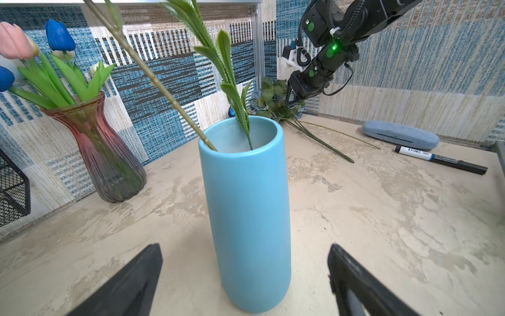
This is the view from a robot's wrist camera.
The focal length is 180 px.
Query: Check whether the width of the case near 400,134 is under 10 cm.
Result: Yep.
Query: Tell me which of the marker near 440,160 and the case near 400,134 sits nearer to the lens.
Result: The marker.
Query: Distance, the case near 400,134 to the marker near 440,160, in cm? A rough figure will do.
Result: 9 cm.
